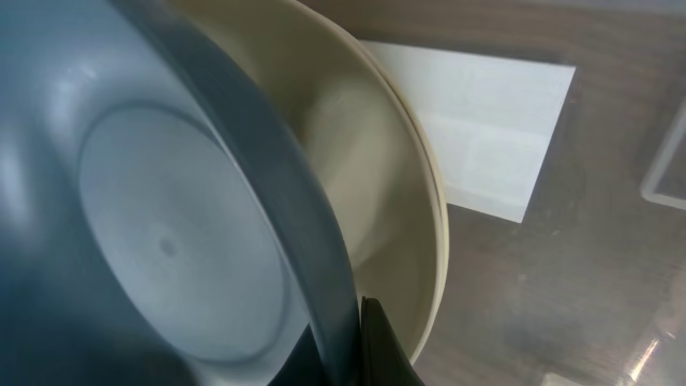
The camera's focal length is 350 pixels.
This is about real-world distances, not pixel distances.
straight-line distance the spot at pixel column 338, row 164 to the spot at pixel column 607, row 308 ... 5.9 in
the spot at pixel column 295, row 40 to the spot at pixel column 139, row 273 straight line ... 5.5 in
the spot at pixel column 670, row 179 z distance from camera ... 5.7 in
